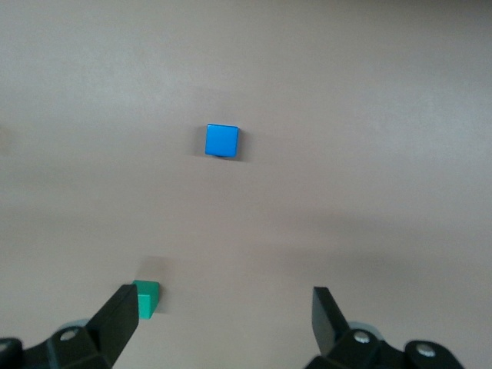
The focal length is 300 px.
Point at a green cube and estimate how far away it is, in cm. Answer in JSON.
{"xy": [145, 299], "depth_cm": 53.6}
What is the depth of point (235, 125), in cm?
52.8
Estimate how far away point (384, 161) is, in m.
0.540
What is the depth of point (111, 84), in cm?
51.6
